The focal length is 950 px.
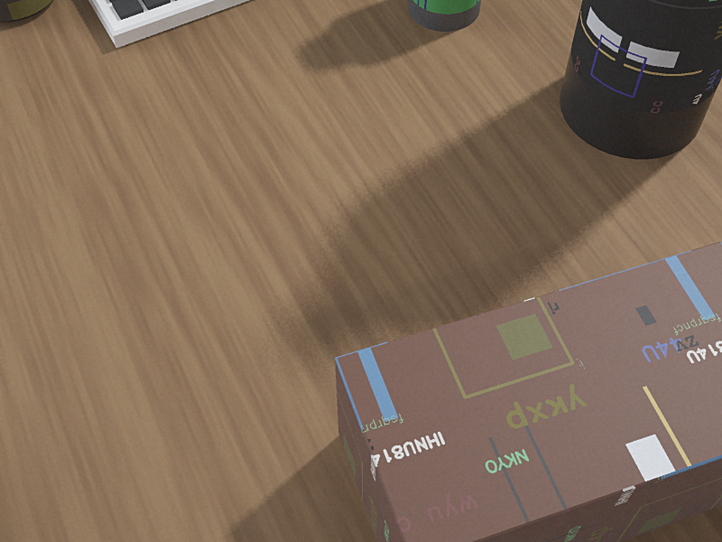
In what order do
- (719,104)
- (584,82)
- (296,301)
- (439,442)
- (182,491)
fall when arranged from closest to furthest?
(439,442) → (182,491) → (296,301) → (584,82) → (719,104)

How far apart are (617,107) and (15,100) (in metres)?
0.368

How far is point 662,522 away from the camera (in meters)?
0.434

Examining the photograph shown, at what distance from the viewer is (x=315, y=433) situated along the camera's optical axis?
0.468 metres

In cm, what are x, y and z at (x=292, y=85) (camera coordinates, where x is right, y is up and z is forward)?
(-4.3, 11.8, 60.2)

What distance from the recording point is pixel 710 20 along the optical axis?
0.480 metres

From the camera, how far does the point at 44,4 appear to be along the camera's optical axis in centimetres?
63.4

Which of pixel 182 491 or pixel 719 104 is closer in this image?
pixel 182 491

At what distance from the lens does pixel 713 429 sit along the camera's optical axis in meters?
0.382

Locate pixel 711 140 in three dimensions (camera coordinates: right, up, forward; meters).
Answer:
(0.213, 0.079, 0.575)

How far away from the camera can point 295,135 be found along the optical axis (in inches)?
22.78

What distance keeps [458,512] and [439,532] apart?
0.011 m

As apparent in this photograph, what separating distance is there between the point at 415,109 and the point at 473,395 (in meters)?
0.251

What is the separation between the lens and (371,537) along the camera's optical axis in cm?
43.9

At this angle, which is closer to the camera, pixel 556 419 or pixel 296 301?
pixel 556 419

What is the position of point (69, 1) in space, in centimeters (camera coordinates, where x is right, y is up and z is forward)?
(-20.0, 18.5, 64.8)

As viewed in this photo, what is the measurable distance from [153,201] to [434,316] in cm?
17.8

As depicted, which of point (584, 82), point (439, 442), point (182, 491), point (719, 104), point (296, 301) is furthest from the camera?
point (719, 104)

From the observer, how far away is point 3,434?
468 mm

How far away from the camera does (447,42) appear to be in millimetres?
624

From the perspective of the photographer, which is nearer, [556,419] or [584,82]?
[556,419]

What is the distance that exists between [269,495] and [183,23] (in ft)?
1.103

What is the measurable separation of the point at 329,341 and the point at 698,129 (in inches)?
10.48
